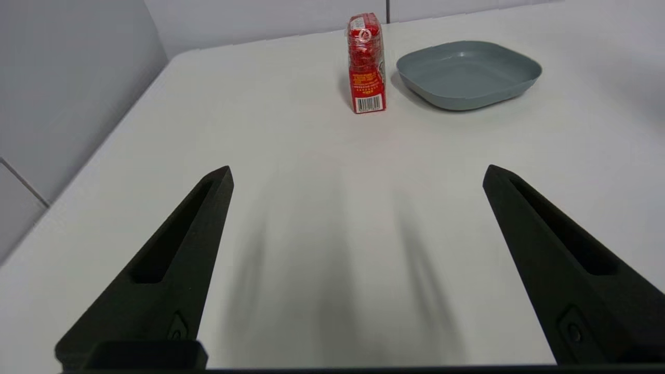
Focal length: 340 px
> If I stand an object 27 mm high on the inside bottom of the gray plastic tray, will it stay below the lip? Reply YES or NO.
NO.
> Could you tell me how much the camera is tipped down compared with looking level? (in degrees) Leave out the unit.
41
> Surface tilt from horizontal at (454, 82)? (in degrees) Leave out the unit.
2
